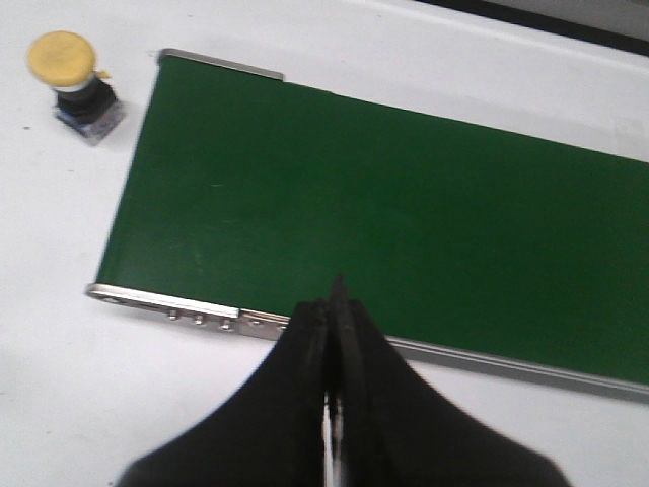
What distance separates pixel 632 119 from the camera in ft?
1.47

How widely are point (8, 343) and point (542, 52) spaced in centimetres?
47.7

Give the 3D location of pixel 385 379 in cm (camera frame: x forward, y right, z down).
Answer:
(7.9, 1.0, 2.5)

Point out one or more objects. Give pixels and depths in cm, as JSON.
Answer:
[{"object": "green belt", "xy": [384, 214], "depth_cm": 30.2}, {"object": "yellow button", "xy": [74, 76], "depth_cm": 29.8}]

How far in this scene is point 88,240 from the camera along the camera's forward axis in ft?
1.09

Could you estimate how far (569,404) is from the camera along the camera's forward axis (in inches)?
13.76

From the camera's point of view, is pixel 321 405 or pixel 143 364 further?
pixel 143 364

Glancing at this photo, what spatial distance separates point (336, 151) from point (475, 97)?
0.18 metres

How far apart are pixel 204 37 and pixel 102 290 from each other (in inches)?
9.31

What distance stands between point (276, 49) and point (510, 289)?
0.863 ft

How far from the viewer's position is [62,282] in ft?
1.06

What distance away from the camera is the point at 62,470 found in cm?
28.7

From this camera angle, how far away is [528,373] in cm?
35.3

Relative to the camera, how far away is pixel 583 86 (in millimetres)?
452

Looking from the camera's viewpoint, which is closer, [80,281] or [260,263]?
[260,263]

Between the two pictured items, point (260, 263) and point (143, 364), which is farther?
point (143, 364)

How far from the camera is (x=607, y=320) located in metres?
0.30

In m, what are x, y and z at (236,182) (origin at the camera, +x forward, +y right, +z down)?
(0.295, -0.053, -0.023)
